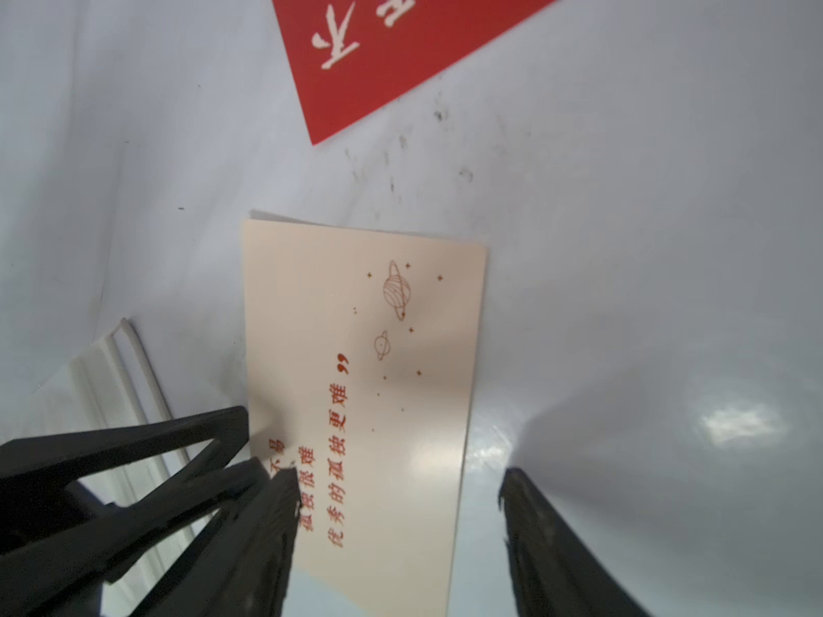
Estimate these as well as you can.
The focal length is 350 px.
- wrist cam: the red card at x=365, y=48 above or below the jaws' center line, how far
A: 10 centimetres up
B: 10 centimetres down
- A
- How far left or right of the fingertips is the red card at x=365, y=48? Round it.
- 1 centimetre left
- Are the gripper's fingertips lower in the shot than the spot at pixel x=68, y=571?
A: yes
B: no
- B
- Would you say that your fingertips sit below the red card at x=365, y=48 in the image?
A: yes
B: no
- A
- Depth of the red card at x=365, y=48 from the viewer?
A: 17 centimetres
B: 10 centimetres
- B
